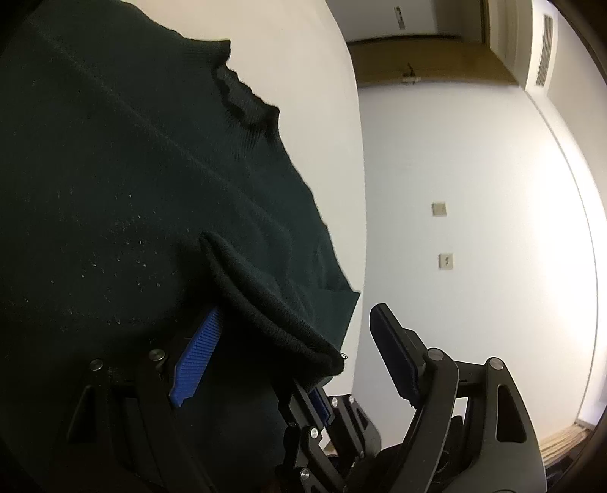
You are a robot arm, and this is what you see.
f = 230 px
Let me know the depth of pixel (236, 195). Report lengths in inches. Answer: 6.4
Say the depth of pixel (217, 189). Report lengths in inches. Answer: 5.7
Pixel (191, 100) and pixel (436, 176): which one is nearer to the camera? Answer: pixel (191, 100)
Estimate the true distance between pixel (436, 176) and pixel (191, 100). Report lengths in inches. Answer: 68.1
